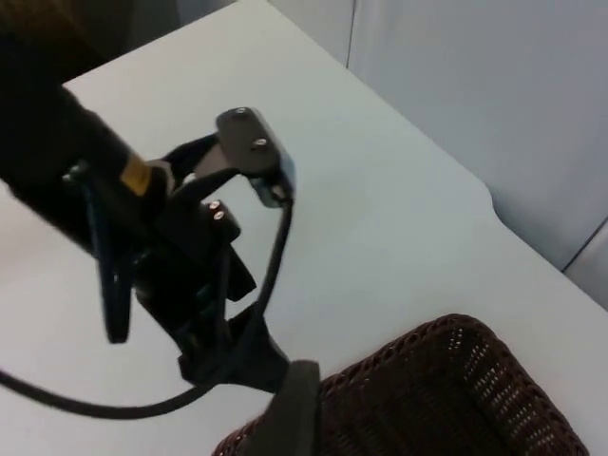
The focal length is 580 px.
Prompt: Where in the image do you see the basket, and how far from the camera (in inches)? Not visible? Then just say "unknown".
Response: (x=447, y=399), 23 in

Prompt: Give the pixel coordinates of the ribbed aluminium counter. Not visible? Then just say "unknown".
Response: unknown

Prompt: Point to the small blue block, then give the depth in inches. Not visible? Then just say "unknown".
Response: unknown

